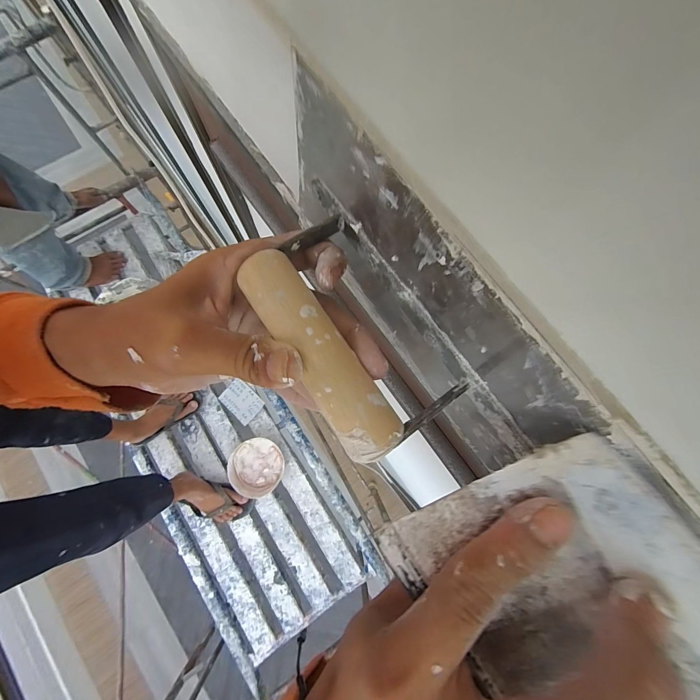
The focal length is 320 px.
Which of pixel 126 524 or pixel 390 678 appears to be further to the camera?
pixel 126 524

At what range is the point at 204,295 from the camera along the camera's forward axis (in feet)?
0.501

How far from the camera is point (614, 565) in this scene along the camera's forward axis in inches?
4.20

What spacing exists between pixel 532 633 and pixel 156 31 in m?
0.446

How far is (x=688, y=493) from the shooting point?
91 mm

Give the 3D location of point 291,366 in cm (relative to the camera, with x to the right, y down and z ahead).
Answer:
(-2.4, 0.6, 12.8)

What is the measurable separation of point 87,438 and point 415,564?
1.013m

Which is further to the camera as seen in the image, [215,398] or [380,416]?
[215,398]

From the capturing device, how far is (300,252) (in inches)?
6.63

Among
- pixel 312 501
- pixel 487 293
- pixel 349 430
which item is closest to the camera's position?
pixel 487 293

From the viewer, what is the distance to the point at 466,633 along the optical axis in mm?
111

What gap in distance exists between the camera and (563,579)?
11.5cm

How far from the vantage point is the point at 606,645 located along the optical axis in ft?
0.306

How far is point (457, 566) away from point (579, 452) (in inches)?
2.34

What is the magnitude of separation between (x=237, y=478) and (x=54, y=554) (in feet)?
1.712

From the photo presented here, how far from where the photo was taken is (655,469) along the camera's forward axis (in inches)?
3.69

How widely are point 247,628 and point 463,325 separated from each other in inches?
48.59

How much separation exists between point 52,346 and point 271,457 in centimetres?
96.5

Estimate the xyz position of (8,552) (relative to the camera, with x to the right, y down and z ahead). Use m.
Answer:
(-0.486, 0.286, 0.452)

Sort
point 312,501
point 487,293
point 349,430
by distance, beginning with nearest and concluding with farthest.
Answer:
point 487,293 < point 349,430 < point 312,501

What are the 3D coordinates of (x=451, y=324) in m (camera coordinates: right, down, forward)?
(0.044, -0.012, 0.139)

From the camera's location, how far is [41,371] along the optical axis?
6.96 inches

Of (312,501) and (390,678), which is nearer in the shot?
(390,678)
